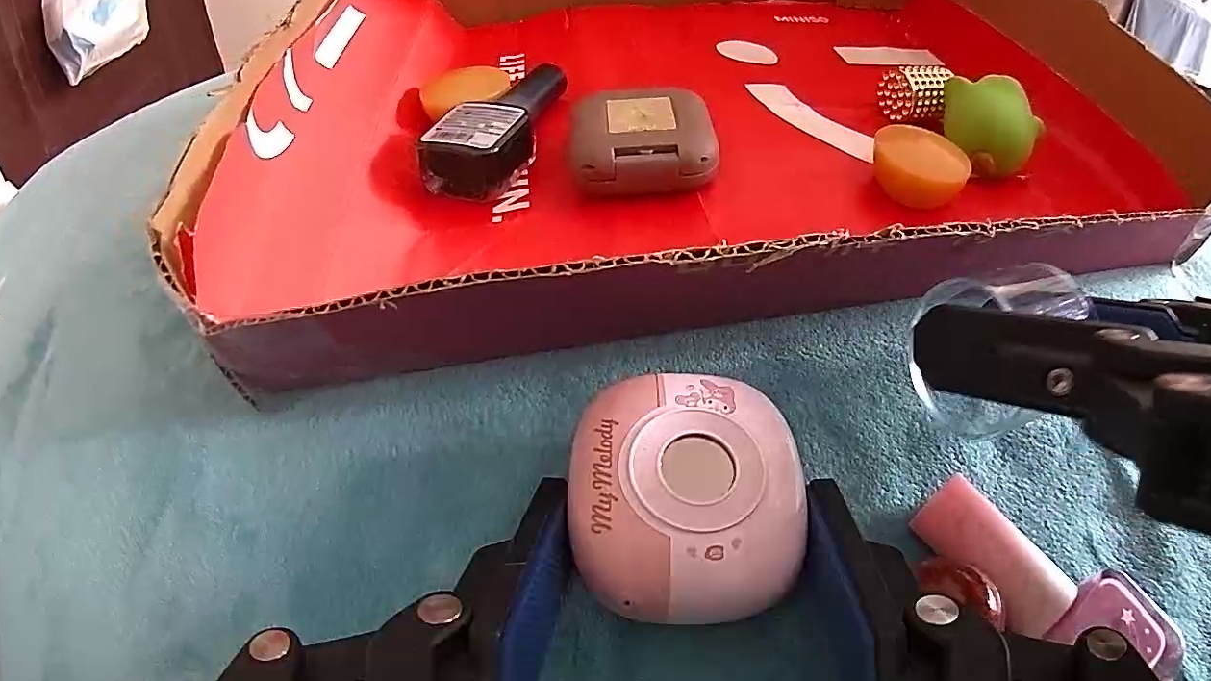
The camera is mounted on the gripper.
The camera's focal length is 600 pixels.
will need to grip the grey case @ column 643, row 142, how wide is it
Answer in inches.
Just about 1.9 inches.
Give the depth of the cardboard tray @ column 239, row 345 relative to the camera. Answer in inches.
That's 4.4 inches.
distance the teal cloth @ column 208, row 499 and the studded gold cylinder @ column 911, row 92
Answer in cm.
Roughly 28.8 centimeters.
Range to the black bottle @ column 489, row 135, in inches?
Depth: 7.1 inches.
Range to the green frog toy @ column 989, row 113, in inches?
About 7.9 inches from the camera.
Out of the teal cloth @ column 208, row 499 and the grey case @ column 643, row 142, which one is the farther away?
The grey case, by depth.
